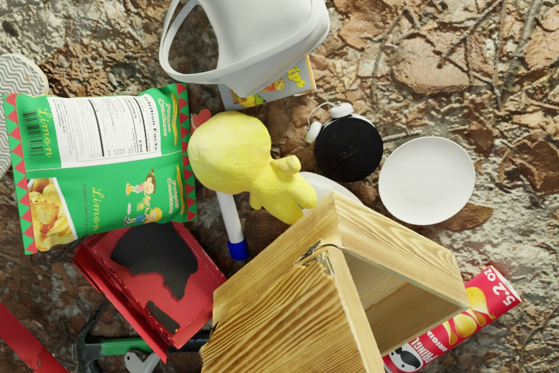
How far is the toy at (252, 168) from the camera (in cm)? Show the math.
Edge pixels: (189, 139), (317, 197)
Real size ≈ 19.2 cm
Apparent size = sqrt((317 - 189)^2 + (197 - 139)^2) = 141 px
Focal length ≈ 600 px
Distance = focal length * real size / apparent size = 600 * 19.2 / 141 = 81.7 cm
